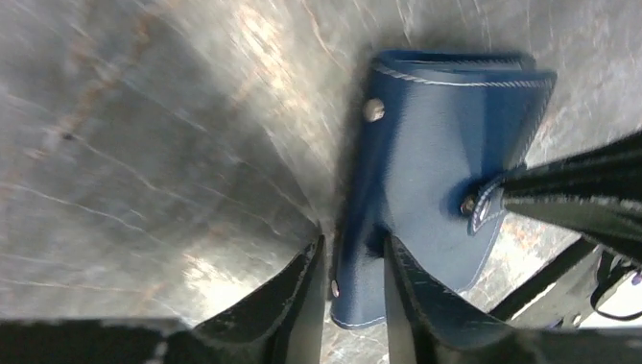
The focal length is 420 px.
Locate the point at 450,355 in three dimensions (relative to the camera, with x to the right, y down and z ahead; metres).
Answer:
(0.014, 0.019, 0.043)

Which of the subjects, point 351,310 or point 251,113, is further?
point 351,310

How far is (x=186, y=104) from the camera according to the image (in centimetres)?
10.6

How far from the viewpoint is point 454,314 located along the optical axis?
7.7 centimetres

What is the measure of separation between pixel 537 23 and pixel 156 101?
132 mm

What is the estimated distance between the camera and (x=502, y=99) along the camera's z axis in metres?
0.132

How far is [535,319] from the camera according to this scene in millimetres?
301

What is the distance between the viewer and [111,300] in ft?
0.409

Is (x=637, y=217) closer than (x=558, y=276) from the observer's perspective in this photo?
Yes

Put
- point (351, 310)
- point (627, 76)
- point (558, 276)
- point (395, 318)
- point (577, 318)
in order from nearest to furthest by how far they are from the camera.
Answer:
1. point (395, 318)
2. point (351, 310)
3. point (627, 76)
4. point (558, 276)
5. point (577, 318)

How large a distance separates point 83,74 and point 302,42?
0.167 ft

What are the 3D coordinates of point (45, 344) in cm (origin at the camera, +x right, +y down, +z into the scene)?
(-2.1, 1.3, 3.4)

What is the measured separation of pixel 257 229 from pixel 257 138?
3.2 centimetres

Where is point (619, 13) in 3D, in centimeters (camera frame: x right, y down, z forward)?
(12.6, -7.1, 16.5)

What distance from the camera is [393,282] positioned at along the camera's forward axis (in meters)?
0.106

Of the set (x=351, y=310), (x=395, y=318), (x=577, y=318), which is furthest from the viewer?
(x=577, y=318)

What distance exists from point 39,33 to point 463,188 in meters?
0.129

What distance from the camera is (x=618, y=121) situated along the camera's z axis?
0.692ft

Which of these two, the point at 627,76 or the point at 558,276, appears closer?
the point at 627,76

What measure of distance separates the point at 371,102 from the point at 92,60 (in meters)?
0.072

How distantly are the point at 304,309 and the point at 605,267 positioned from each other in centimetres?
32.1

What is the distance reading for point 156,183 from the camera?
11.3 cm

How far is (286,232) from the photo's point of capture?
0.466 ft
